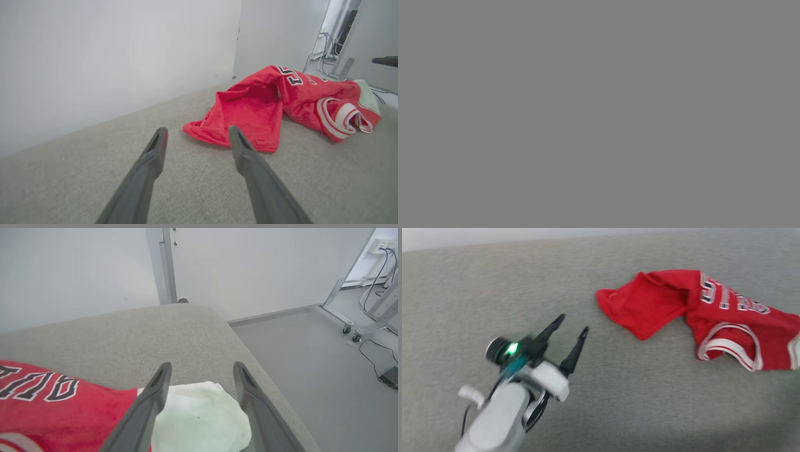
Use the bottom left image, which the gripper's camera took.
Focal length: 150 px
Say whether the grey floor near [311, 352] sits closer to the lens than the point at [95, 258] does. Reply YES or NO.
NO
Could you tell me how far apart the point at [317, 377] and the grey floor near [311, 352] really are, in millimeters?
153 mm
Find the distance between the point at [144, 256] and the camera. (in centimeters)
43.8 cm
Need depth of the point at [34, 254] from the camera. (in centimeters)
34.0 cm
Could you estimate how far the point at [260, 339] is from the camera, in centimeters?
86.9 cm
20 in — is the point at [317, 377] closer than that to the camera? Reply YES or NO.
NO
